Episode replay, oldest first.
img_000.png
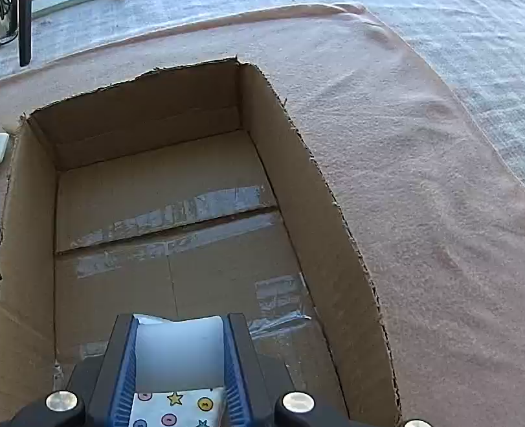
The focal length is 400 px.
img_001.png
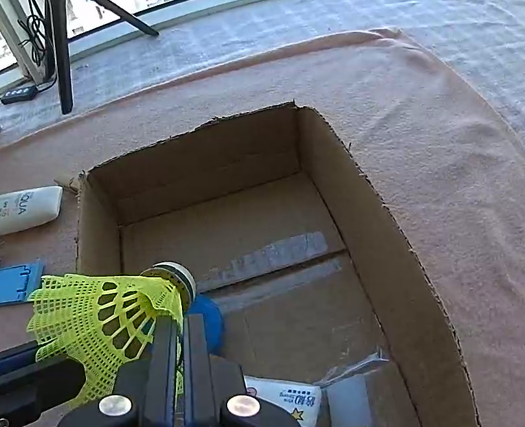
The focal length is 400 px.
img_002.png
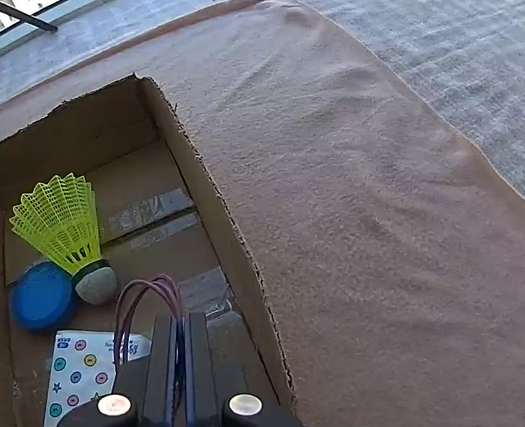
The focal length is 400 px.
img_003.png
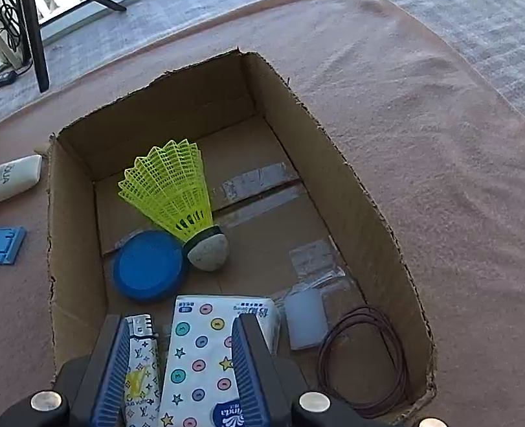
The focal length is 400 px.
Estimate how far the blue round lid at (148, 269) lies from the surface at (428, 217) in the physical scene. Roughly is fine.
Around 7 inches
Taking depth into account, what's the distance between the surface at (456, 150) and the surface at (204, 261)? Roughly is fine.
Around 8 inches
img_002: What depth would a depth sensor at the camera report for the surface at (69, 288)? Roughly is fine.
Around 9 inches
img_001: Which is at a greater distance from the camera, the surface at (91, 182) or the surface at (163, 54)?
The surface at (163, 54)
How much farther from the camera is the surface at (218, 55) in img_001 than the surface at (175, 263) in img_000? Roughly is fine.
9 inches
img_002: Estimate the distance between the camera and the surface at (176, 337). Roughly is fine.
Around 4 inches
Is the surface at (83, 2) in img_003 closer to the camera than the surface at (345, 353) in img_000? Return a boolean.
False
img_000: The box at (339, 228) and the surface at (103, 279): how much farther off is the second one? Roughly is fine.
Around 2 inches
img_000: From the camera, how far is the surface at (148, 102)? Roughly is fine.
Around 11 inches
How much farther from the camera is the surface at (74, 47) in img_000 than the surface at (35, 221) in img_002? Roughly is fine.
8 inches
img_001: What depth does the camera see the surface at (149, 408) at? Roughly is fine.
Around 3 inches
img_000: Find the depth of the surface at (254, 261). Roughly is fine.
Around 10 inches
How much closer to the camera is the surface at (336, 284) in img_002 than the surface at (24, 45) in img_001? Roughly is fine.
9 inches
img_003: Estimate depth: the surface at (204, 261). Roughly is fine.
Around 9 inches
